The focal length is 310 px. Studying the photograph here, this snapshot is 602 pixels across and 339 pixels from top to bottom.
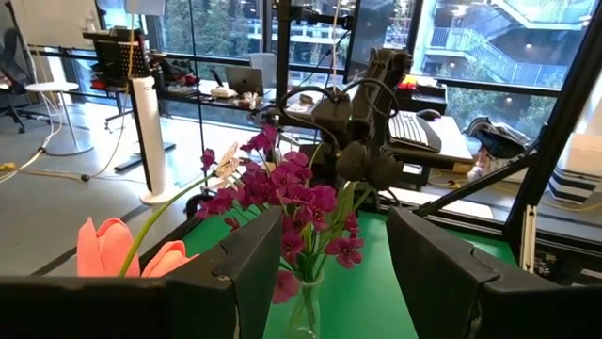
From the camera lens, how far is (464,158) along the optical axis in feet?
3.46

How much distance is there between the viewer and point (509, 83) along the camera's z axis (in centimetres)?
305.0

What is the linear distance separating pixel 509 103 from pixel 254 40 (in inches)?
109.60

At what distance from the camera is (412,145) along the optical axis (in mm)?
1093

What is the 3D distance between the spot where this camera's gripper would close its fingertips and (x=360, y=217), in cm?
71.9

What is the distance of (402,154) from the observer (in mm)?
1090

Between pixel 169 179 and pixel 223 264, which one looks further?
pixel 169 179

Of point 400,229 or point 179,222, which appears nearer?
point 400,229

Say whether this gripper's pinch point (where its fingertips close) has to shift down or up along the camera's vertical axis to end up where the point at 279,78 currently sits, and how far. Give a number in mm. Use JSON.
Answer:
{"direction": "up", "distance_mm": 387}

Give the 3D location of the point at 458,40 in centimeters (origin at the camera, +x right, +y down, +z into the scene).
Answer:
(155.3, -133.1, 302.9)

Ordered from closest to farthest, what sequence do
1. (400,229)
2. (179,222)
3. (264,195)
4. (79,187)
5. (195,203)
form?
(400,229), (264,195), (195,203), (179,222), (79,187)

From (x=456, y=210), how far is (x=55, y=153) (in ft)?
11.86

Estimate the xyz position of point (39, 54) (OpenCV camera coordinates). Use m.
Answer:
(-3.063, -1.371, 3.484)

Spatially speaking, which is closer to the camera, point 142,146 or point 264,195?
point 264,195

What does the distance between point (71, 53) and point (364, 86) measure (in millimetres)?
4247

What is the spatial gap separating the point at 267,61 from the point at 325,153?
2.62 m

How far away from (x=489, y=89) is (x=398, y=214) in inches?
143.68

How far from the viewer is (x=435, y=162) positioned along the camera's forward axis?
1.07 m

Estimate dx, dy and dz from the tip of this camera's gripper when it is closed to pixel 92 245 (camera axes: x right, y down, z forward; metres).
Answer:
(-0.119, 0.018, 0.045)

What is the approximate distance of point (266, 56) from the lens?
2.86 meters

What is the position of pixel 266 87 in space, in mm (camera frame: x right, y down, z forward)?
(-304, -700, 2487)

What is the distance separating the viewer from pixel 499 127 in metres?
3.04

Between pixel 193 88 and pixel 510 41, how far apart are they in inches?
117.48

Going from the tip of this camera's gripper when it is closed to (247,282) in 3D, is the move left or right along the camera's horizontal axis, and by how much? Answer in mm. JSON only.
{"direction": "left", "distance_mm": 23}

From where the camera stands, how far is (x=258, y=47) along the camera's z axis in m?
3.38

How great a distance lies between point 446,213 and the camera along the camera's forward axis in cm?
81.5

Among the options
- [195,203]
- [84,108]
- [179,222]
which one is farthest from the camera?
[84,108]
